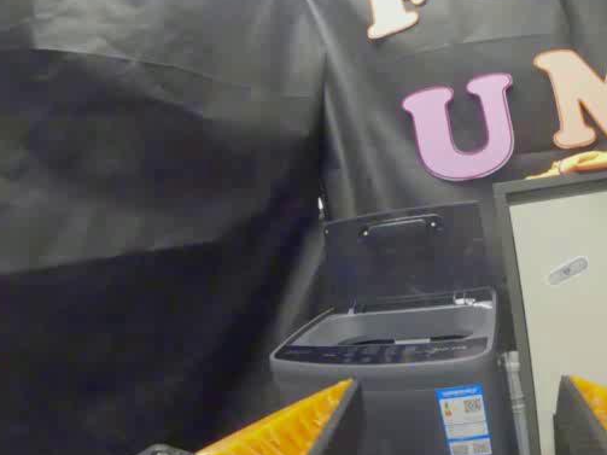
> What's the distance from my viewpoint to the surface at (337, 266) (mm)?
868 mm
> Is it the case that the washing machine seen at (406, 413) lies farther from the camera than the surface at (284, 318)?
No
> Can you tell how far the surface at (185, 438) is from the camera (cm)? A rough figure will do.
65 cm
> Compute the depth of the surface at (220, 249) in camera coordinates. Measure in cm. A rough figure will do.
79 cm
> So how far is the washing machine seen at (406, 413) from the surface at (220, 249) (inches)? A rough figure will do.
20 in
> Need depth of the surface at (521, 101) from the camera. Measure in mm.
841 mm
